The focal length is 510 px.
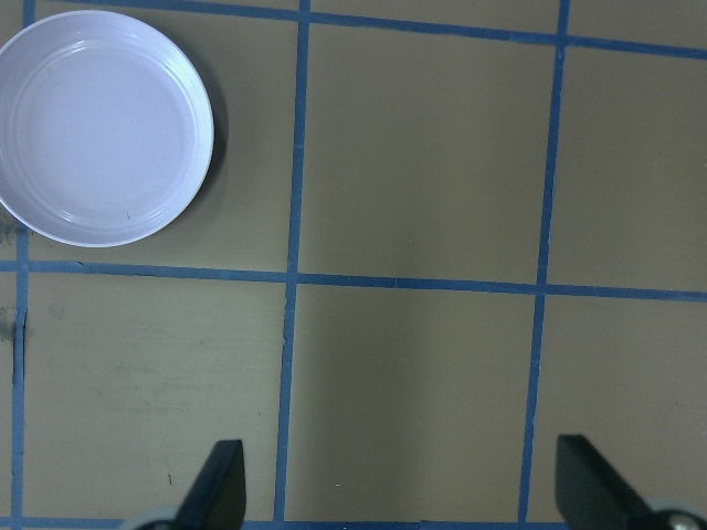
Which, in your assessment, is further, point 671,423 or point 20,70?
point 671,423

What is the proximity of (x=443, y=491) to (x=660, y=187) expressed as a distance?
1.193 ft

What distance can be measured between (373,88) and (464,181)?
0.12 m

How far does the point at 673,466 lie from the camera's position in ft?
1.68

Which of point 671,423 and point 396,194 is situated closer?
point 396,194

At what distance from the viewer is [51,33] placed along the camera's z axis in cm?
42.7

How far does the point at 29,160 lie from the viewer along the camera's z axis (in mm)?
443

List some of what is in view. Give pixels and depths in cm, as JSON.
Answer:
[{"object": "lavender plate", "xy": [103, 126], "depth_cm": 44.9}]

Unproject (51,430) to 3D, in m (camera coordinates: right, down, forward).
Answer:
(-0.280, 0.153, 0.462)

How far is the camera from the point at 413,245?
480 millimetres

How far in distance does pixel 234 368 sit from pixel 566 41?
17.20 inches

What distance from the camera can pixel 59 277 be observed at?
0.46 metres

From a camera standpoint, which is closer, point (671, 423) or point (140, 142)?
point (140, 142)

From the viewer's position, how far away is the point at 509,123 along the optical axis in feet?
1.58

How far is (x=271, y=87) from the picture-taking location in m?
0.46

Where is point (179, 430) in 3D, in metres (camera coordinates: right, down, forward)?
(-0.166, 0.155, 0.472)

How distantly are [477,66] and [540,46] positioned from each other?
6.4 centimetres

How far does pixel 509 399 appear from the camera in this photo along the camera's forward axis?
1.624 ft
